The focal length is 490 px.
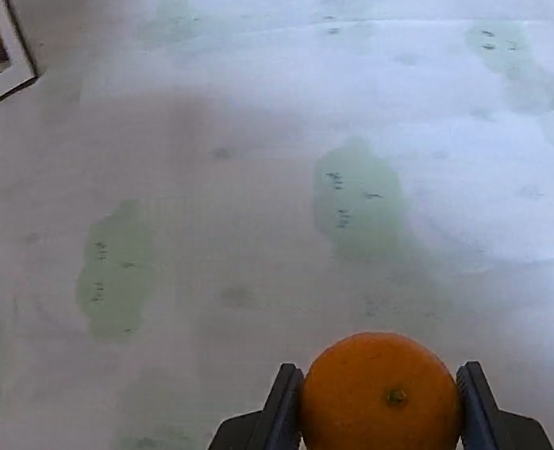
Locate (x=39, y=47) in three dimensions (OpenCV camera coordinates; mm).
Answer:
(-194, -138, 336)

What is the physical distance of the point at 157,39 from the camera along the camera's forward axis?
317 mm

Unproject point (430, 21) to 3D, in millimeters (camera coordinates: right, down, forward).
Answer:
(99, -141, 302)

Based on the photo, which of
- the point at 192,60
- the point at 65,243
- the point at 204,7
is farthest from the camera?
the point at 204,7

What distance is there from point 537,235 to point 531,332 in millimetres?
51

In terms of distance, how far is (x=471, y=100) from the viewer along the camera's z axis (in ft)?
0.856

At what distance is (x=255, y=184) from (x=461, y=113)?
0.401 ft

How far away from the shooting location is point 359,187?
0.237m

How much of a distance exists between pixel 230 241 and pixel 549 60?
0.238 m

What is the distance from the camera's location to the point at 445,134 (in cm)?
25.0

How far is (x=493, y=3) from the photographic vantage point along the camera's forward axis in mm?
310

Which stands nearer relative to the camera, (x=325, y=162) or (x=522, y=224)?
(x=522, y=224)

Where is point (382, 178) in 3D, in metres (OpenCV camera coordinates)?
(0.052, -0.024, 0.239)

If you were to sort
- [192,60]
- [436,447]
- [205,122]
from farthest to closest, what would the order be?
[192,60] → [205,122] → [436,447]

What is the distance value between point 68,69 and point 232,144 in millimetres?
154

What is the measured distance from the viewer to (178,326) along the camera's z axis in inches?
8.30

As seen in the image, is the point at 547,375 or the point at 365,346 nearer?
the point at 365,346

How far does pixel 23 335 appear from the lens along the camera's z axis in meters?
0.217

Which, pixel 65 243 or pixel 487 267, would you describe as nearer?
pixel 487 267

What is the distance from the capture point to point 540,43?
0.286 meters

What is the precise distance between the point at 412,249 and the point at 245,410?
0.340 feet

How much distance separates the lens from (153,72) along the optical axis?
0.299 m

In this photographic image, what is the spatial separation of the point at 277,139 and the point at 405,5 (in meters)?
0.151
